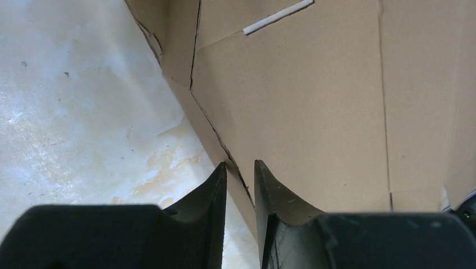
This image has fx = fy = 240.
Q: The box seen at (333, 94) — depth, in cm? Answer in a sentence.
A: Looking through the camera, the box is about 21.3 cm away.
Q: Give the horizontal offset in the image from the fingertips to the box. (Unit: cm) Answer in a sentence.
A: Laterally, the box lies away from the gripper tips by 8.0 cm to the right.
